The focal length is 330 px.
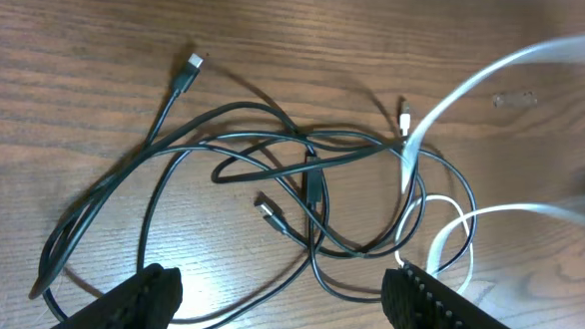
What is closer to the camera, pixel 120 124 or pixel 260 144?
pixel 120 124

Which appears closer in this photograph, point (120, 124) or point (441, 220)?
point (120, 124)

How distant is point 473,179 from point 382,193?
0.130 meters

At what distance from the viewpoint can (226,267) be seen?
0.263m

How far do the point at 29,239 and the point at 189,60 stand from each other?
16.2 cm

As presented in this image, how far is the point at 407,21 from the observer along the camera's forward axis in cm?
31.9

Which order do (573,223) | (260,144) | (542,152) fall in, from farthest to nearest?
1. (573,223)
2. (542,152)
3. (260,144)

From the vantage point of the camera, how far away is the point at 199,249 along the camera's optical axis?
253mm

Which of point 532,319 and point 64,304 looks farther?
point 532,319

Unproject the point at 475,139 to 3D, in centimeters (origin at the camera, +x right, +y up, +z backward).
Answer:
(20.6, 2.9, -37.0)

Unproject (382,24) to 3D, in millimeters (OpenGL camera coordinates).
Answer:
(85, 132, -308)

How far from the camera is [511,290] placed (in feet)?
1.375

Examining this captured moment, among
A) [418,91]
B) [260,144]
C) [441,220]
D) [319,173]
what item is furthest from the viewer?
[441,220]

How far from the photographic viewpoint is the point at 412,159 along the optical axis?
0.334m

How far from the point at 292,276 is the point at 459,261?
21.2cm

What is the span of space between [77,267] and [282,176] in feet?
0.534

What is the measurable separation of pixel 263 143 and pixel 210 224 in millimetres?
78

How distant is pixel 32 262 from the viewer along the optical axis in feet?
0.683

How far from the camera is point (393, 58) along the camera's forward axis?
12.43 inches

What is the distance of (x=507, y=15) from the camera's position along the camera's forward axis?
1.235ft

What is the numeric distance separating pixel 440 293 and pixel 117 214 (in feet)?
0.724

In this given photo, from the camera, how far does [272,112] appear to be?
263 mm

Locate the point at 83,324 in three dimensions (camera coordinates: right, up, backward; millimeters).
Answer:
(-40, -30, -59)
